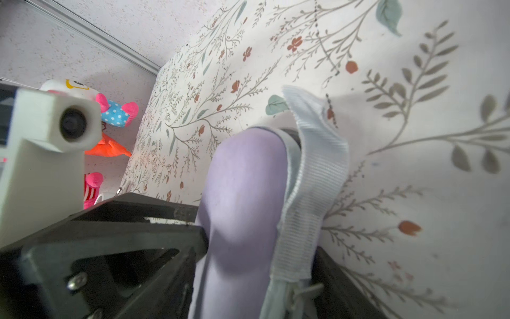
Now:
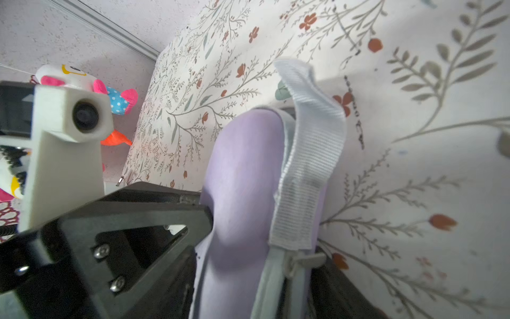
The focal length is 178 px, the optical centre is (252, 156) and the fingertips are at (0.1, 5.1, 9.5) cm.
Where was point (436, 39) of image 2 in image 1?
[401, 64]
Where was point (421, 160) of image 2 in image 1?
[390, 171]
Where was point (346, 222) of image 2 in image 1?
[327, 230]
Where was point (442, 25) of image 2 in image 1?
[406, 52]
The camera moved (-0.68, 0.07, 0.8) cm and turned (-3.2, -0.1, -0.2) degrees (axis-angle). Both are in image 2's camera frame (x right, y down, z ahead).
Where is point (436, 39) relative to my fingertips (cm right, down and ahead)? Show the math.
Match in image 1: (401, 64)
Lens distortion: small
With the camera's turn undone = (401, 64) rotated by (3.2, 0.1, 0.2) degrees = (407, 51)
Shift in x = 407 − 436 = -29 px
Pixels from centre = 407 − 252 = 155 px
Depth = (focal length × move right − pixels from centre × move ahead) ÷ shift = (178 × (-0.68) − 155 × 0.8) ÷ (-29) = (-121.04 − 124) ÷ (-29) = -245.04 ÷ (-29) = 8.4 cm
Right of the camera ≈ 8.7 cm
Down from the camera ≈ -5.2 cm
From the fingertips = (right, down, depth) − fingertips = (8.7, -5.2, 8.4) − (0.1, 5.1, 9.5) = (8.6, -10.3, -1.1) cm
Would the fingertips close on that exact spot? no
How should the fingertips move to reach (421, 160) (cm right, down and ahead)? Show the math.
Match in image 1: (390, 171)
Lens distortion: small
With the camera's turn undone = (390, 171) rotated by (3.2, 0.1, 0.2) degrees = (390, 162)
Shift in x = 390 − 421 = -31 px
Pixels from centre = 390 − 252 = 138 px
Depth = (focal length × move right − pixels from centre × move ahead) ÷ shift = (178 × (-0.68) − 138 × 0.8) ÷ (-31) = (-121.04 − 110.4) ÷ (-31) = -231.44 ÷ (-31) = 7.5 cm
Right of the camera = (x − centre x) × depth ÷ focal length = (421 − 252) × 7.5 ÷ 178 = 7.1 cm
Down from the camera = (y − centre y) × depth ÷ focal length = (160 − 156) × 7.5 ÷ 178 = 0.2 cm
From the fingertips = (right, down, depth) − fingertips = (7.1, 0.2, 7.5) − (0.1, 5.1, 9.5) = (7.0, -4.9, -2.0) cm
Would the fingertips close on that exact spot? no
